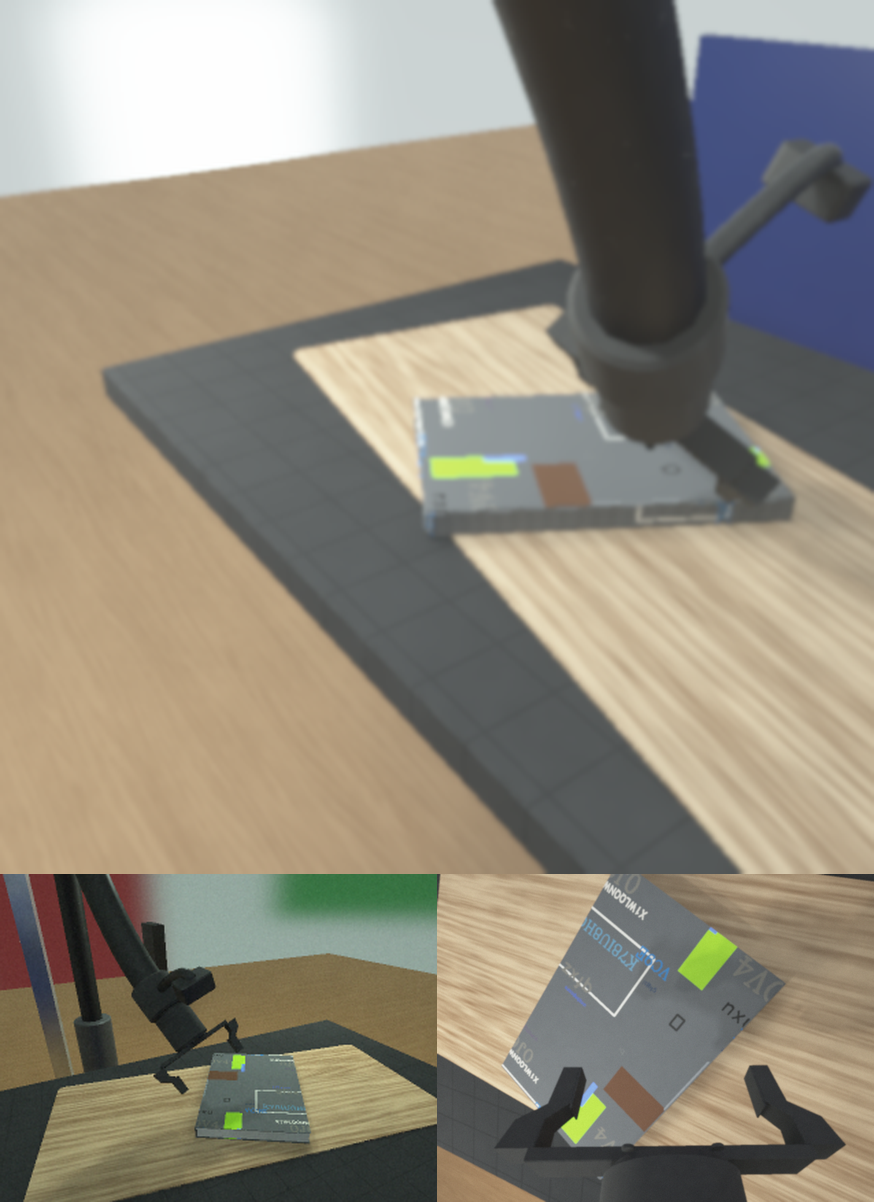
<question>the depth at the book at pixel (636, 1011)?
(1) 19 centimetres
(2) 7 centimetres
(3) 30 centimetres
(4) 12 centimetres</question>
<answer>(1)</answer>
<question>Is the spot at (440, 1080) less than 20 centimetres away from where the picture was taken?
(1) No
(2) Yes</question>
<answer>(1)</answer>
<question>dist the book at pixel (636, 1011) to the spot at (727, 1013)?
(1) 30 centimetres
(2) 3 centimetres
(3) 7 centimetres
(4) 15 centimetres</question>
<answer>(3)</answer>
